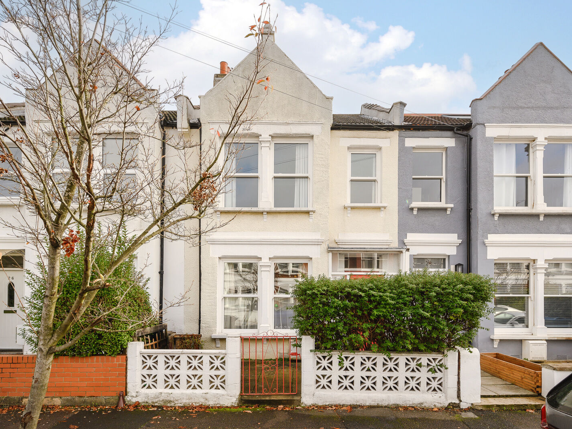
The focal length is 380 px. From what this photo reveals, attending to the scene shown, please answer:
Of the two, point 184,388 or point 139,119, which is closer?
point 184,388

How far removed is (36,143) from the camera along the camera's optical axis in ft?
15.8

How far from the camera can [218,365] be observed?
6449mm

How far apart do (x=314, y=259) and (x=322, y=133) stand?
314 cm

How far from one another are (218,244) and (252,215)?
43.0 inches

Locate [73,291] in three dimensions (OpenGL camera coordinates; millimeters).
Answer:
(-3506, -1272, -6361)

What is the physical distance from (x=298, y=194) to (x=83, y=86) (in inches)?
239

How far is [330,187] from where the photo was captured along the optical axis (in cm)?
975

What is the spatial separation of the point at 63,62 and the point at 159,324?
598cm

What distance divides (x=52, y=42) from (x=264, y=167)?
5.60m

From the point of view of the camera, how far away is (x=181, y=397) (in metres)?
6.39

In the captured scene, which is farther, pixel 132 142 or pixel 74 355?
pixel 132 142

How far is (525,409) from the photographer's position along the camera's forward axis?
6.23 m

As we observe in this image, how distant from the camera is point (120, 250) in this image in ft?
22.3

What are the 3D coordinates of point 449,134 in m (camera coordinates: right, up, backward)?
(4.31, 2.12, -9.78)

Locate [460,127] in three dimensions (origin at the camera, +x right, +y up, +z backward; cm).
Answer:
(457, 229, -971)

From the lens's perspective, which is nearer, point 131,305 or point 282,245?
point 131,305

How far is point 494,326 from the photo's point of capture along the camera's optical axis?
922cm

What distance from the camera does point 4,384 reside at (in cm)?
653

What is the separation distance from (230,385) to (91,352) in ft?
7.87

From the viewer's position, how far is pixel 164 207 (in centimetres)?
635
